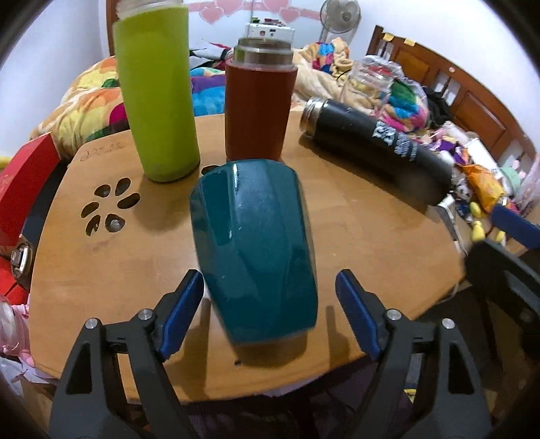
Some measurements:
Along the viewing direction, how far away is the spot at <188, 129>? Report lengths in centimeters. 16.5
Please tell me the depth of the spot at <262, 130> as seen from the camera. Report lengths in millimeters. 169
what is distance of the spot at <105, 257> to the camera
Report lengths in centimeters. 13.6
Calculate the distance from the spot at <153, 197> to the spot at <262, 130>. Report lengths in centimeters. 12.1
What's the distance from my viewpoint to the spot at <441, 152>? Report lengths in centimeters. 52.1
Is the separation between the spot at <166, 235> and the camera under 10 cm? no
